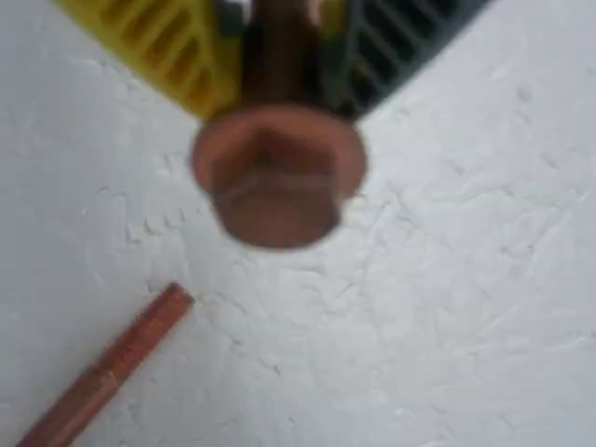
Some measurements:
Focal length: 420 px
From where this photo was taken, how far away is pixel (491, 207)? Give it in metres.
About 0.221 metres.
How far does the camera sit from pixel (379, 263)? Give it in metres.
About 0.231 metres.
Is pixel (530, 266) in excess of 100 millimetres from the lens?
Yes.
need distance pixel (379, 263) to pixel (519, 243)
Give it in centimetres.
About 7.0 centimetres.
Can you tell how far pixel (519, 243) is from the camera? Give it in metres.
About 0.217 metres.
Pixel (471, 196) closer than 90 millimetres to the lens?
No.
